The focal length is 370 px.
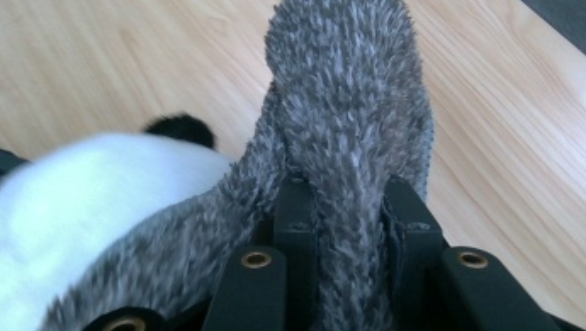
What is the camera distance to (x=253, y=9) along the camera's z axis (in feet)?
0.902

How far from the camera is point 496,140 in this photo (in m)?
0.231

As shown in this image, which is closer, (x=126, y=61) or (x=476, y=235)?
(x=476, y=235)

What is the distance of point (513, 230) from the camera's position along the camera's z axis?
21.1 centimetres

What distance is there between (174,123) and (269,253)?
4.79 inches

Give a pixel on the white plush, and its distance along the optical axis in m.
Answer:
(80, 231), 0.124 m

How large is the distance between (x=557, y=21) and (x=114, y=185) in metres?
1.277

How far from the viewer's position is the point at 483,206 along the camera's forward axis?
0.710ft

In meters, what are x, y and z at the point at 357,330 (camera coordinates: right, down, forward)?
(0.014, 0.035, 0.076)

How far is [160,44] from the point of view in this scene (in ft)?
0.878

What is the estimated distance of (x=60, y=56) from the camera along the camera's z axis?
0.880 ft

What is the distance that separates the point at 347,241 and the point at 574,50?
27.0cm

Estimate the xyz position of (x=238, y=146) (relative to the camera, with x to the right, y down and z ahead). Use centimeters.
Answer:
(-3.4, -1.2, 23.8)

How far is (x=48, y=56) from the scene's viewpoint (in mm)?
269

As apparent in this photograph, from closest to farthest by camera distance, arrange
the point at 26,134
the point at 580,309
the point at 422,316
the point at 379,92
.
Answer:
1. the point at 422,316
2. the point at 379,92
3. the point at 580,309
4. the point at 26,134

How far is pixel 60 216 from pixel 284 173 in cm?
8.1

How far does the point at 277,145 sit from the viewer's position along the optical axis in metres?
0.108

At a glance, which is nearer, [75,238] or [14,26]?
[75,238]
